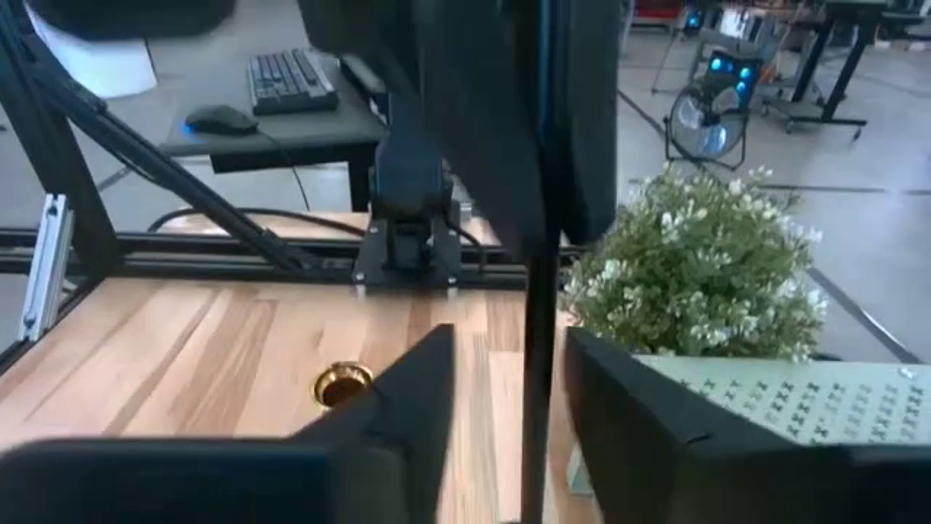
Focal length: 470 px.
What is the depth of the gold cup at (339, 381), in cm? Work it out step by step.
Real span ≈ 2.9 cm
Edges: (315, 395), (366, 368)
Span in the image = √((366 - 315)² + (395 - 368)²) = 58 px
Distance from the camera = focal length · real span / span in the image = 470 · 2.9 / 58 = 23.5 cm
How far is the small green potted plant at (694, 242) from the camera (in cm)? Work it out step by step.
Real span ≈ 12.5 cm
Edges: (691, 355), (697, 174)
Span in the image = √((697 - 691)² + (355 - 174)²) = 181 px
Distance from the camera = focal length · real span / span in the image = 470 · 12.5 / 181 = 32.5 cm
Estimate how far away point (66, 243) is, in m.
0.501
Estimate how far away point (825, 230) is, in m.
2.519
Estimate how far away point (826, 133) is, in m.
3.868
